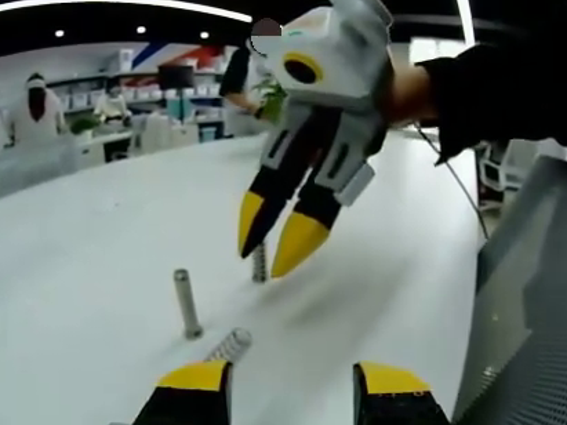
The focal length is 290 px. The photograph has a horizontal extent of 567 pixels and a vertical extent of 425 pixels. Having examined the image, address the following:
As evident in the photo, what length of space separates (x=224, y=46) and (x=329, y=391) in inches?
234.23

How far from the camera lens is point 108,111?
317.1cm

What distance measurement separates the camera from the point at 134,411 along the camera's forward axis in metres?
0.138

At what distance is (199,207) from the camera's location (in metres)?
0.503

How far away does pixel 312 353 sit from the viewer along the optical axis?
7.75 inches

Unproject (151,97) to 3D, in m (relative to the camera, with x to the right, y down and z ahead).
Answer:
(-2.151, -1.867, 4.126)

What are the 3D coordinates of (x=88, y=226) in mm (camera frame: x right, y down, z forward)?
(-334, 21, 421)

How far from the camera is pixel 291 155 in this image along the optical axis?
217 millimetres

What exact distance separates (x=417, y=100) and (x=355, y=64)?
0.090 meters

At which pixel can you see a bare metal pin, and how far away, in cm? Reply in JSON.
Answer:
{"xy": [189, 304], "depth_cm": 20.0}

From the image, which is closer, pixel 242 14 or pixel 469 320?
pixel 469 320

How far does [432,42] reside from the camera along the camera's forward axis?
12.500 feet

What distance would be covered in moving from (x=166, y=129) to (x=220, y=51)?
3153mm

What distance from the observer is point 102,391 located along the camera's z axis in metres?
0.147

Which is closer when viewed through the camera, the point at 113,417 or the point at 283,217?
the point at 113,417

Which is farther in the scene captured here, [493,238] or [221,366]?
[493,238]

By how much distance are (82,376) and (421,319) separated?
286mm

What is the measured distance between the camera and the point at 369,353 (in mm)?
193

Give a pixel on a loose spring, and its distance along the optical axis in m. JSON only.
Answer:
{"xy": [232, 345], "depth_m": 0.203}
